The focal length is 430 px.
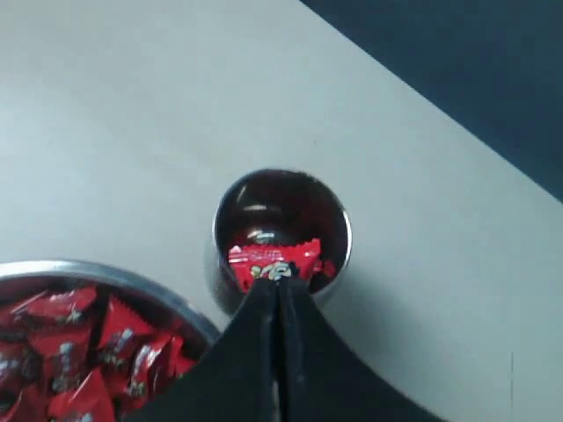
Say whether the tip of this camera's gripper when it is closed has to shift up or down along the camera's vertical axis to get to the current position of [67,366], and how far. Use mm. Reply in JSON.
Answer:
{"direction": "down", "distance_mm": 53}

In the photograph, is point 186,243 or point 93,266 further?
point 186,243

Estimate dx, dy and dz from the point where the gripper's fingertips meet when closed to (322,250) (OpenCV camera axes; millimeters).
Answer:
(22, -2, 103)

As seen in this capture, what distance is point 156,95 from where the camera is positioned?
31.6 centimetres

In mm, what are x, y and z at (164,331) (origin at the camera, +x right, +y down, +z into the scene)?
(-60, 72, 226)

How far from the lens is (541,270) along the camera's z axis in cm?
29.6

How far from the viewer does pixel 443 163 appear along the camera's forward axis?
325mm

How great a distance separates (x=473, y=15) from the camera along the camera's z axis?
0.350 meters

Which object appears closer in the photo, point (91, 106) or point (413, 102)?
point (91, 106)

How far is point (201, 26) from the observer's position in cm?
35.3

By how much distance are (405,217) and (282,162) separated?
9.4 centimetres

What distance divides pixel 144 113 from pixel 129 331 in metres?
0.155

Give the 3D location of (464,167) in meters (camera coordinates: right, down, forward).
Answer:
(0.137, -0.019, 0.326)

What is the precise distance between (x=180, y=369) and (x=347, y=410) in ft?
0.580

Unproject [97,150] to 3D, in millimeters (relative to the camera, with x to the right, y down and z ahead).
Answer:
(-121, -28, 289)

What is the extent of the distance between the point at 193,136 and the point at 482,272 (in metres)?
0.216

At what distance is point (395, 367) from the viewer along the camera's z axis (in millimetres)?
254

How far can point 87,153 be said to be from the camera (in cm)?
28.8

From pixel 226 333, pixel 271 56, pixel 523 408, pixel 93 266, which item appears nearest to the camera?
pixel 226 333

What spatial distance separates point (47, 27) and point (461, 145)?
0.328 meters

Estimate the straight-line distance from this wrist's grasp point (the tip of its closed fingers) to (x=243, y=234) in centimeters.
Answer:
12.6

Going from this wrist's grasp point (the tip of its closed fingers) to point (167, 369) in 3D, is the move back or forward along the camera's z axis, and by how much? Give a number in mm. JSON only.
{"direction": "forward", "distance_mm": 102}

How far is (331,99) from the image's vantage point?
0.338m

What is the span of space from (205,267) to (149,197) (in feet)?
0.196

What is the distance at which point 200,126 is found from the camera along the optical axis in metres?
0.309

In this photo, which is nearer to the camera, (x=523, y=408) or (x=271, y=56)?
(x=523, y=408)

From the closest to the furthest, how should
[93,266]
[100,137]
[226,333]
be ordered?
[226,333] < [93,266] < [100,137]
